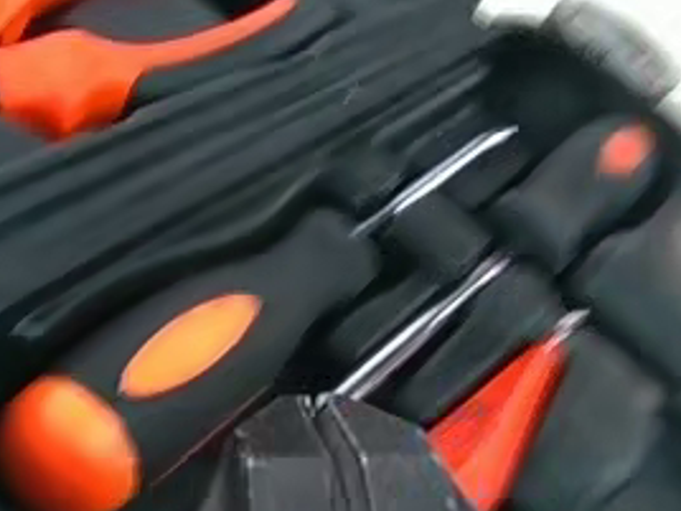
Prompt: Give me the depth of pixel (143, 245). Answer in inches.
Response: 5.7 inches

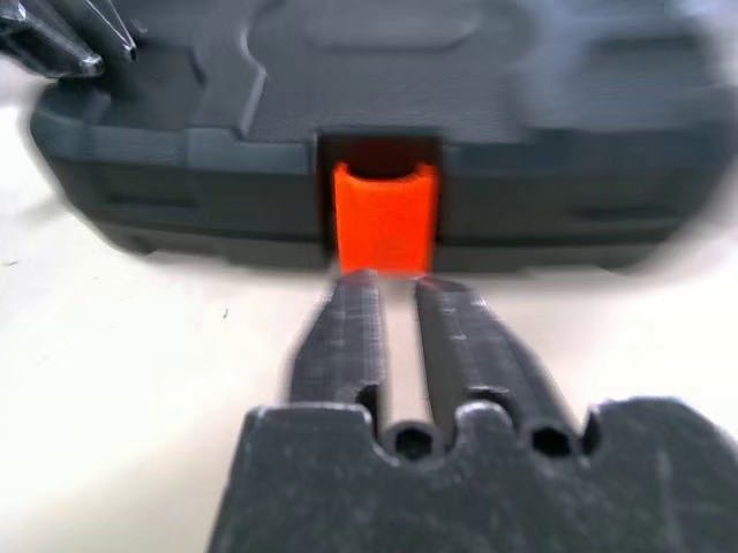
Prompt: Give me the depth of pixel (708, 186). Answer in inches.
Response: 5.2 inches

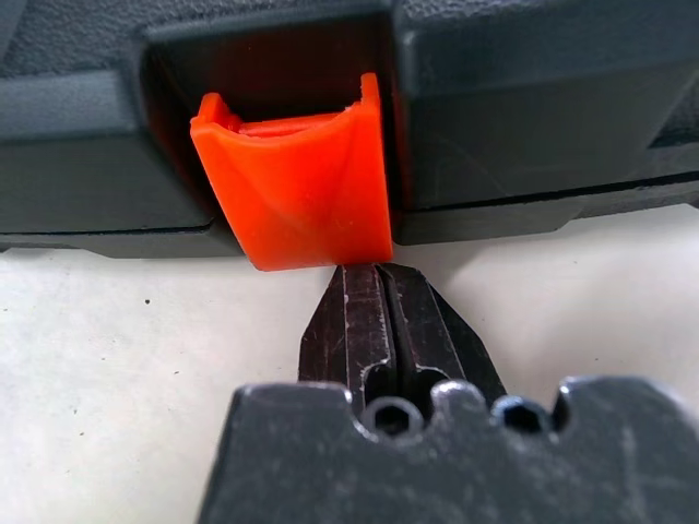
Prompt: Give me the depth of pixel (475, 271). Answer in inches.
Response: 4.0 inches

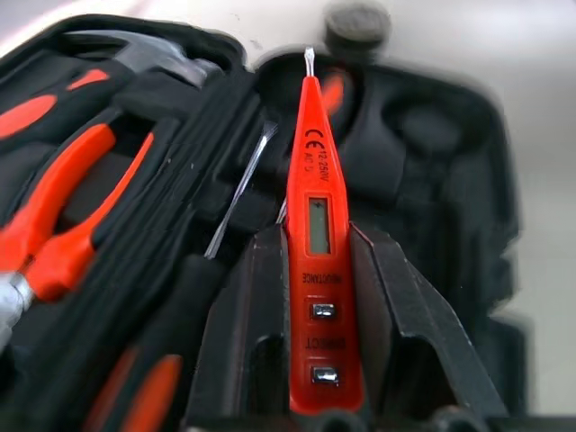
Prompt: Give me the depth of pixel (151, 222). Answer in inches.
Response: 5.4 inches

